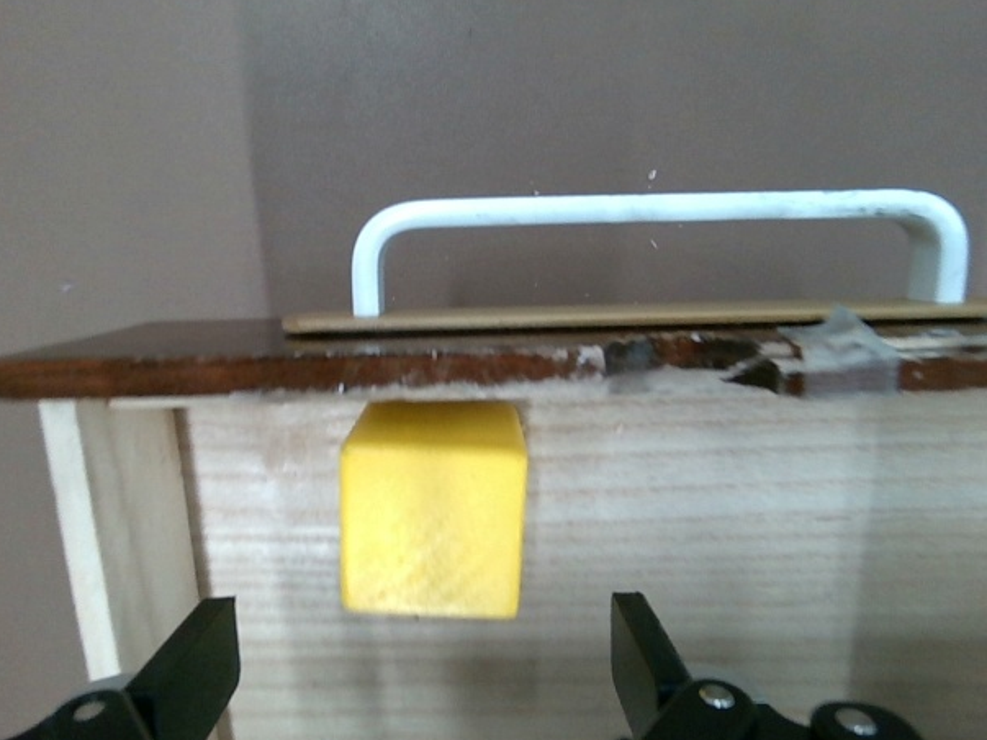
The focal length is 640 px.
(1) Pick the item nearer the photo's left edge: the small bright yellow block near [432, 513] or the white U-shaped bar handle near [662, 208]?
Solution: The small bright yellow block.
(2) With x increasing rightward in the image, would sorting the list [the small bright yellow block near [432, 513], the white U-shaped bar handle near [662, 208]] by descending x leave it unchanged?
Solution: No.
